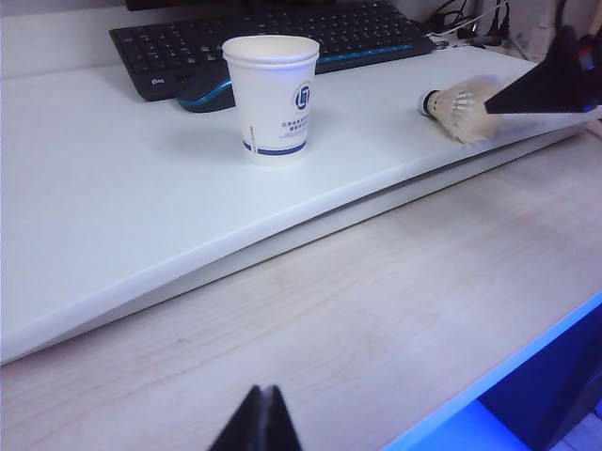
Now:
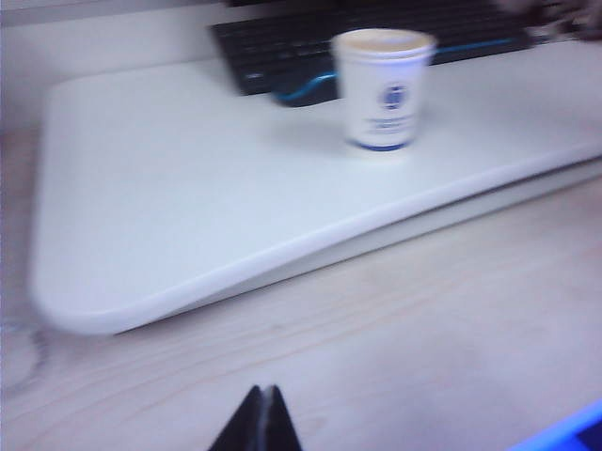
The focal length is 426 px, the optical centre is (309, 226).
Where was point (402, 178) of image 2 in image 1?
[303, 182]
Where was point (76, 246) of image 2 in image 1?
out of view
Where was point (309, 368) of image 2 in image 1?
[213, 378]
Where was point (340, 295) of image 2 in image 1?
[246, 301]
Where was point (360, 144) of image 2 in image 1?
[262, 149]
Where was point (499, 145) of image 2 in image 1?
[395, 146]
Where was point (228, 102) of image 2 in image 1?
[129, 110]
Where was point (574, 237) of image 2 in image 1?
[464, 229]
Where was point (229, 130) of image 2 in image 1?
[128, 138]
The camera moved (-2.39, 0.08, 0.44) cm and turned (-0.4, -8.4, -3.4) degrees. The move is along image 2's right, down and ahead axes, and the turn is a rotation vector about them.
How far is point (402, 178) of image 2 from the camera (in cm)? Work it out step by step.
In image 1: (303, 182)
Lens distortion: small
With the camera's turn undone = (303, 182) rotated by (0.4, 8.4, 3.4) degrees = (369, 180)
Disparity in x = 369 - 402 = -33 px
Pixels from centre = 369 - 309 = 60 px
Depth = (focal length · move right - pixels from centre · move ahead) / disparity = (426 · (-2.39) - 60 · 0.44) / (-33) = (-1018.14 - 26.4) / (-33) = -1044.54 / (-33) = 31.7 cm
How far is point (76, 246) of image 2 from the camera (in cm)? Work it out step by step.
In image 1: out of view, so can't triangulate
Depth by eye ≈ 26.5 cm
